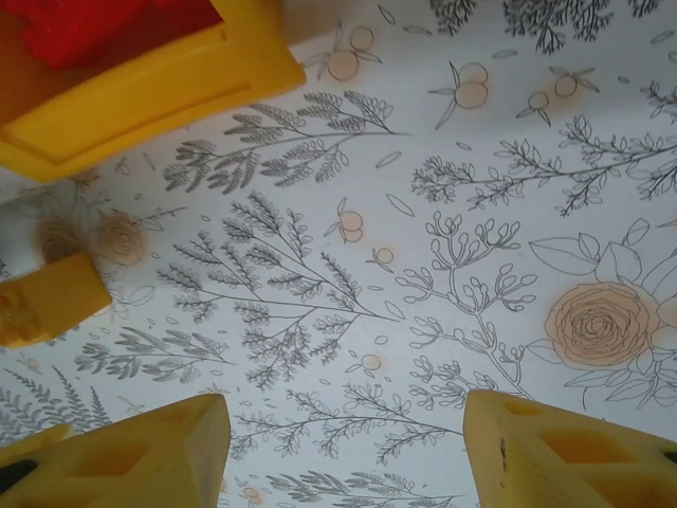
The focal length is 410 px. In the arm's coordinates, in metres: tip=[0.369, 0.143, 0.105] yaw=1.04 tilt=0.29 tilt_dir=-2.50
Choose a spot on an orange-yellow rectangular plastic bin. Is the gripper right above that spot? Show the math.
Orange-yellow rectangular plastic bin: pixel (160, 89)
Spot straight below the gripper: (400, 270)
Offset right in the picture ~ -0.072 m
Offset up in the picture ~ 0.073 m
Picture right, in the arm's axes = (cos(yaw), sin(yaw)) = (cos(1.04), sin(1.04)) = (0.506, 0.862)
Picture up, in the arm's axes = (-sin(yaw), cos(yaw)) = (-0.862, 0.506)
Move = offset right * picture right + offset up * picture up = -0.072 * (0.506, 0.862) + 0.073 * (-0.862, 0.506) = (-0.099, -0.025) m
New position = tip + move = (0.369, 0.143) + (-0.099, -0.025) = (0.270, 0.118) m
Distance to move = sqrt((-0.099)**2 + (-0.025)**2) = 0.102 m
Lined up (within 0.02 m)? 0.102 >= 0.02, so no
